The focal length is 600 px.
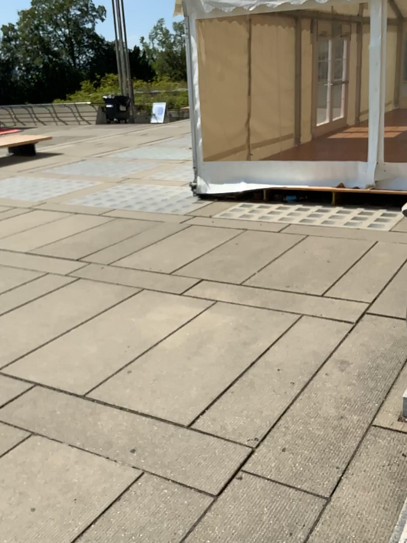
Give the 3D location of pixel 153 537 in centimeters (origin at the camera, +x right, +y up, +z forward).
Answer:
(-21, -109, 243)

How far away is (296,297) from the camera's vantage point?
482 cm

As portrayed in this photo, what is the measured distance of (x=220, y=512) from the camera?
256cm

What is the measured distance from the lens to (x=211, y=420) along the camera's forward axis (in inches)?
127

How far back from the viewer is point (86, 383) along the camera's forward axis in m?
3.70

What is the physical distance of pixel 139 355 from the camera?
13.1 feet

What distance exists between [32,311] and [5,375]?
107cm

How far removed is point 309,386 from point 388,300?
149 centimetres

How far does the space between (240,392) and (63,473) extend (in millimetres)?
1121

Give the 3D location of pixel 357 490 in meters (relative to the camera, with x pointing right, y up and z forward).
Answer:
(0.68, -0.97, 2.64)

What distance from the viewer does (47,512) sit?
8.55ft

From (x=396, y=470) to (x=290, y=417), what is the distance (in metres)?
0.64

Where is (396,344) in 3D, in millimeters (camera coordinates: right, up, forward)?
(1281, -486, 3998)

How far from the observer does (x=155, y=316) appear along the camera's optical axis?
180 inches

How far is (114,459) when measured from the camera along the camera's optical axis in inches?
117

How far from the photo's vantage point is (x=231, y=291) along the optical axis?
499cm
